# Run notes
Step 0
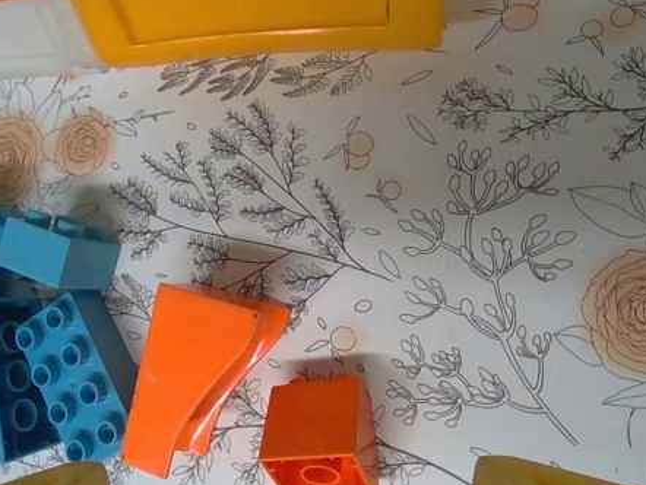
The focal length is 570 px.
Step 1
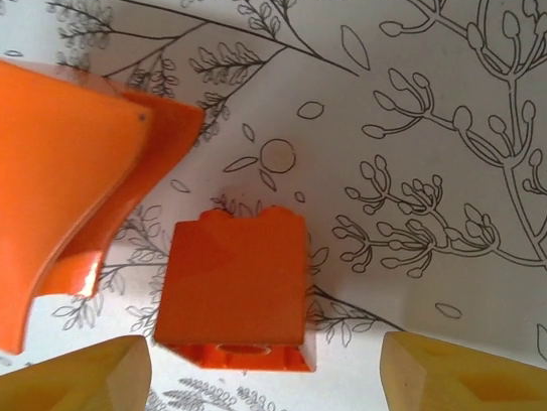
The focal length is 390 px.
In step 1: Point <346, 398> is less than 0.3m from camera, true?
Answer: Yep
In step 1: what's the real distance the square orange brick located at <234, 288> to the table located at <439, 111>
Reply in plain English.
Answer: Looks like 0.061m.
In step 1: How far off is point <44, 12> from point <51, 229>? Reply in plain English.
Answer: Roughly 0.061m.
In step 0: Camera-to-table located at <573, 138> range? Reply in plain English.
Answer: 0.189m.
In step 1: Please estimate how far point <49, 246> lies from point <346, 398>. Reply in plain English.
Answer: Around 0.088m.
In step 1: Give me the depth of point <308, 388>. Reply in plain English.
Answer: Depth: 0.114m.
